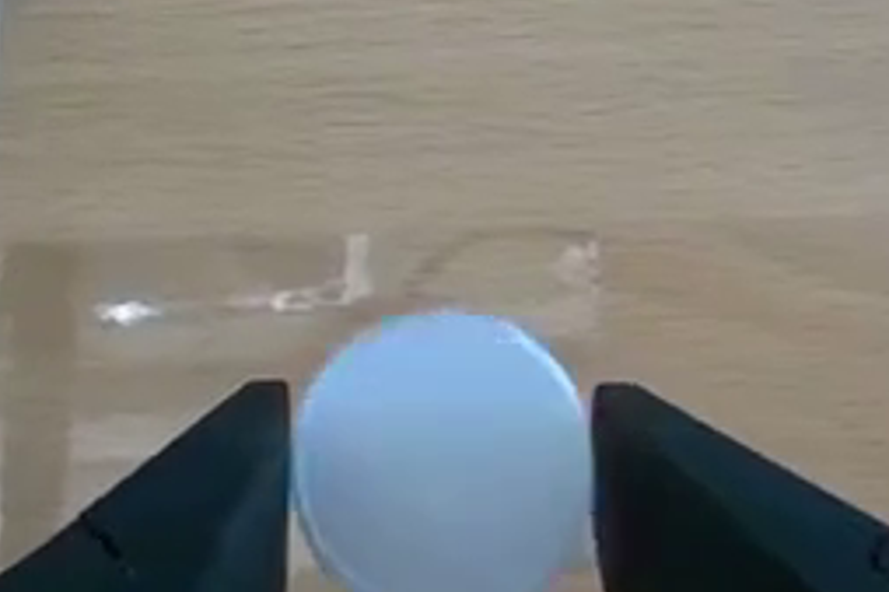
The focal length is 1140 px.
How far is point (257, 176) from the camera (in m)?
0.174
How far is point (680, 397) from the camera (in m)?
0.158
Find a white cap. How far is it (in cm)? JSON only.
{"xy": [439, 422], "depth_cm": 9.8}
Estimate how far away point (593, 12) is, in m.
0.174
